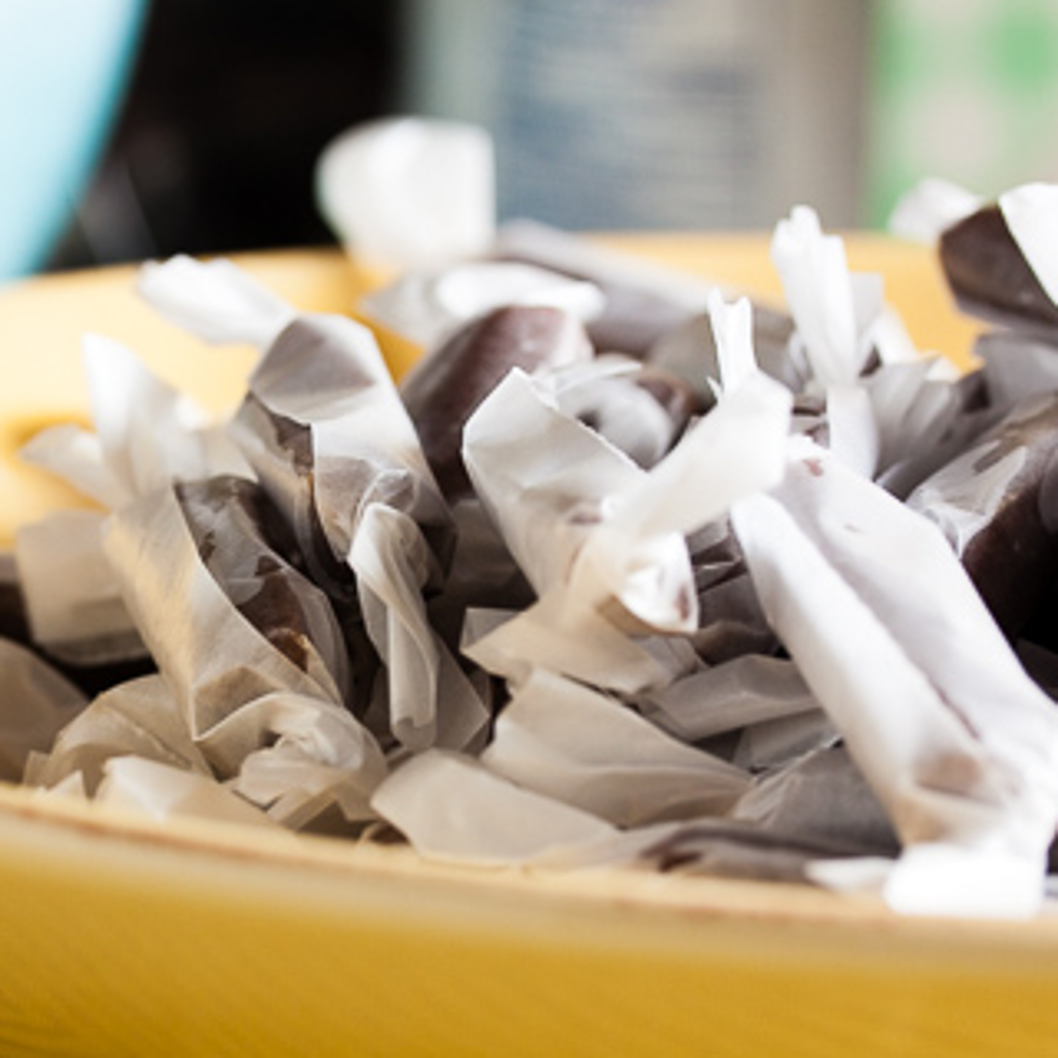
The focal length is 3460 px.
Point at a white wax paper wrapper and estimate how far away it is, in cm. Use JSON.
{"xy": [914, 682], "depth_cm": 37.1}
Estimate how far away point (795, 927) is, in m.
0.310
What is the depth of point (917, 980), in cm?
31.1
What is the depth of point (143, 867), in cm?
32.8
